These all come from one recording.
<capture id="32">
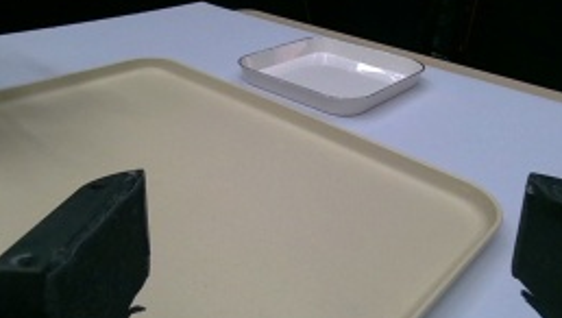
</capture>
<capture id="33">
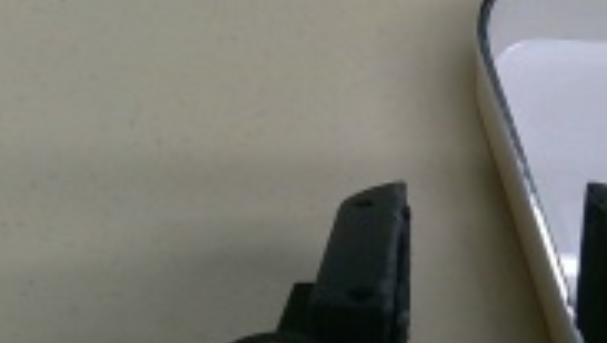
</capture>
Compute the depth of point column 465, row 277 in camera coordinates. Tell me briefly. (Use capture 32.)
Point column 465, row 277 sits about 25 cm away.
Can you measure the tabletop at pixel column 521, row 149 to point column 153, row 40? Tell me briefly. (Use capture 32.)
Around 43 cm, point to point.
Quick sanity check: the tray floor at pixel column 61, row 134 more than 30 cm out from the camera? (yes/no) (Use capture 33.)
No.
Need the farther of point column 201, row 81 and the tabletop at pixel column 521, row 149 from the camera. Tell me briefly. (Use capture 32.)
That would be point column 201, row 81.
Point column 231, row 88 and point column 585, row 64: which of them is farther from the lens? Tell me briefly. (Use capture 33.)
I think point column 585, row 64.
